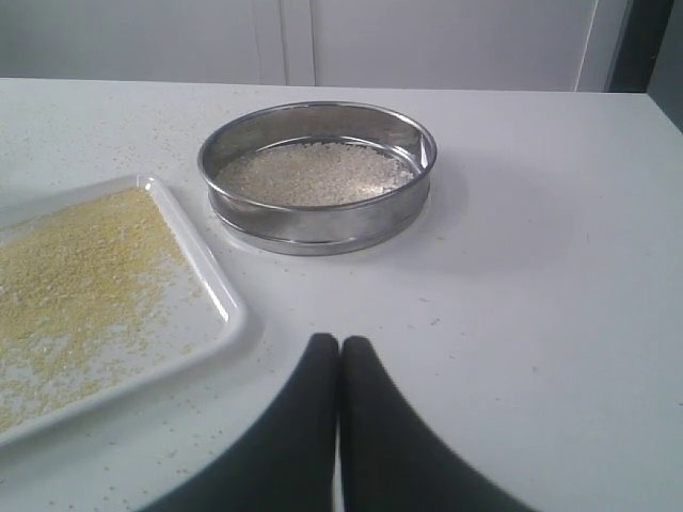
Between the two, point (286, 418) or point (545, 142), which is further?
point (545, 142)

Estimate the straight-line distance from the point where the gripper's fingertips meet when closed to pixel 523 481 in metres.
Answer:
0.19

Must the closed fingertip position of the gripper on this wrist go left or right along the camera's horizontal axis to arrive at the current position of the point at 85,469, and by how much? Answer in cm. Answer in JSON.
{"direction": "left", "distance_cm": 13.1}

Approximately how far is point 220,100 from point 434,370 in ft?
1.65

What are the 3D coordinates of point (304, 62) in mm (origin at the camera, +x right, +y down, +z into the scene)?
(-68, -326, 1009)

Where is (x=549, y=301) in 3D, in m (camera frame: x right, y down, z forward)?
(0.143, 0.047, 0.362)

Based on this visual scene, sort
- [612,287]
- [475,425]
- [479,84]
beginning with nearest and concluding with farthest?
1. [475,425]
2. [612,287]
3. [479,84]

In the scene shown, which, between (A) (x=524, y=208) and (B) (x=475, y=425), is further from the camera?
(A) (x=524, y=208)

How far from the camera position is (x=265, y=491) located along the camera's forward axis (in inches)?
2.41

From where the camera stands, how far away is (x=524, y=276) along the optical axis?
0.38 meters

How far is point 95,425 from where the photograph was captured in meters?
0.30

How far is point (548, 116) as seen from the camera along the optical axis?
0.61m

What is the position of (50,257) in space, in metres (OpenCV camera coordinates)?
(-0.227, 0.019, 0.416)

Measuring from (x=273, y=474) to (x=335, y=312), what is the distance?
0.30 meters

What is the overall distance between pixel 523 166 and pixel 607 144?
0.10 metres

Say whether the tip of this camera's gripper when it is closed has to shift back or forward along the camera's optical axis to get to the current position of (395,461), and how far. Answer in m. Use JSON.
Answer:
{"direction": "back", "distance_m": 0.050}

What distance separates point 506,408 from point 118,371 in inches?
9.05

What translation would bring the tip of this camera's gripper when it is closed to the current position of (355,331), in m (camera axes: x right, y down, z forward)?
(0.011, 0.033, 0.227)

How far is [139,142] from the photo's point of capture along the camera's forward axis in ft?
1.97

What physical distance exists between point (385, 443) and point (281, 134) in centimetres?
50.6

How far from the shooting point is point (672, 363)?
0.32 m

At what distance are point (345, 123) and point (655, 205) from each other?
29.9cm

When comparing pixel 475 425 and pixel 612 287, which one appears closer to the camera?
pixel 475 425

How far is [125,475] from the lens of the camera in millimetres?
272

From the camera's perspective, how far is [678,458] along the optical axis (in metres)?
0.27

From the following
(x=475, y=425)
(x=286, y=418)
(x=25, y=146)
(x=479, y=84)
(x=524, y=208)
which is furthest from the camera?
(x=479, y=84)

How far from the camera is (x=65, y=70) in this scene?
3.630 feet
